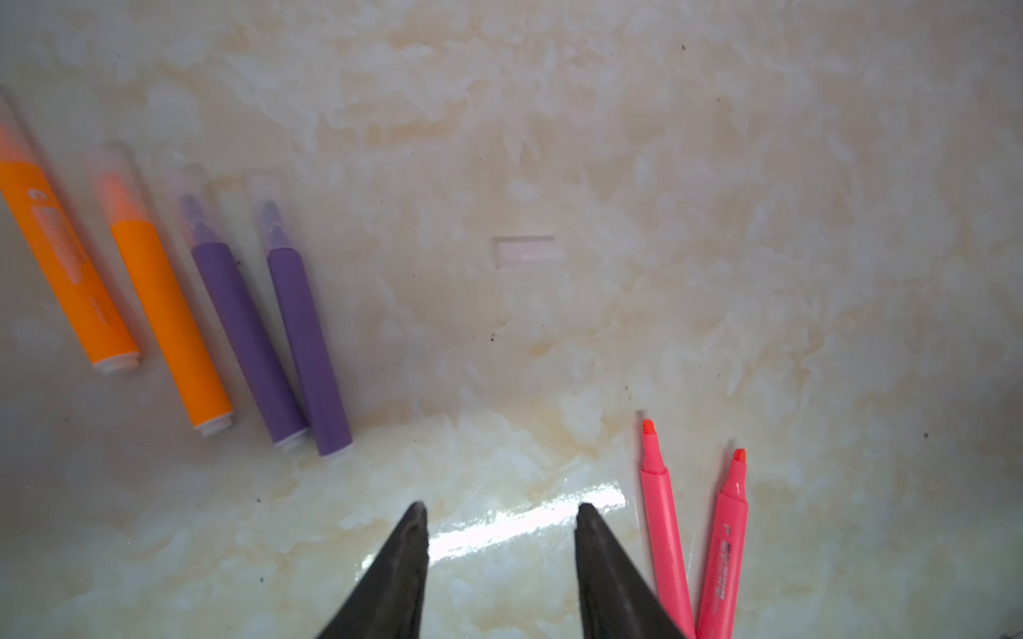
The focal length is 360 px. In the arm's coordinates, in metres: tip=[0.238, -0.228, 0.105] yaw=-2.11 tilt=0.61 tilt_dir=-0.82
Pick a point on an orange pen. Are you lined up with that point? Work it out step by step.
Orange pen: at (176, 331)
Where the gripper would land if it went straight down: (466, 442)
Gap right in the image ~ -0.132 m
Gap up in the image ~ 0.053 m
Image right, in the arm's axes = (cos(yaw), sin(yaw)) = (cos(-2.11), sin(-2.11)) = (-0.513, -0.858)
Image up, in the arm's axes = (-sin(yaw), cos(yaw)) = (0.858, -0.513)
Move = gap right * image right + gap up * image up = -0.132 * (-0.513, -0.858) + 0.053 * (0.858, -0.513) = (0.113, 0.086) m
Target = tip + move = (0.238, -0.228) + (0.113, 0.086) = (0.351, -0.142) m
Length of the move = sqrt(0.113**2 + 0.086**2) = 0.142 m
Lined up (within 0.02 m)? 0.142 >= 0.02, so no
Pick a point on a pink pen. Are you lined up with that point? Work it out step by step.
Pink pen: at (730, 509)
Where the gripper would land if it went straight down: (466, 442)
Gap right in the image ~ 0.148 m
Gap up in the image ~ -0.039 m
Image right, in the arm's axes = (cos(yaw), sin(yaw)) = (cos(-2.11), sin(-2.11)) = (-0.513, -0.858)
Image up, in the arm's axes = (-sin(yaw), cos(yaw)) = (0.858, -0.513)
Move = gap right * image right + gap up * image up = 0.148 * (-0.513, -0.858) + (-0.039) * (0.858, -0.513) = (-0.109, -0.107) m
Target = tip + move = (0.238, -0.228) + (-0.109, -0.107) = (0.129, -0.335) m
Length of the move = sqrt((-0.109)**2 + (-0.107)**2) = 0.153 m
Lined up (within 0.02 m)? 0.153 >= 0.02, so no
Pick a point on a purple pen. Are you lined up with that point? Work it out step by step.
Purple pen: at (303, 329)
Where the gripper would land if it went straight down: (466, 442)
Gap right in the image ~ -0.078 m
Gap up in the image ~ 0.055 m
Image right, in the arm's axes = (cos(yaw), sin(yaw)) = (cos(-2.11), sin(-2.11)) = (-0.513, -0.858)
Image up, in the arm's axes = (-sin(yaw), cos(yaw)) = (0.858, -0.513)
Move = gap right * image right + gap up * image up = -0.078 * (-0.513, -0.858) + 0.055 * (0.858, -0.513) = (0.087, 0.039) m
Target = tip + move = (0.238, -0.228) + (0.087, 0.039) = (0.325, -0.189) m
Length of the move = sqrt(0.087**2 + 0.039**2) = 0.095 m
Lined up (within 0.02 m)? 0.095 >= 0.02, so no
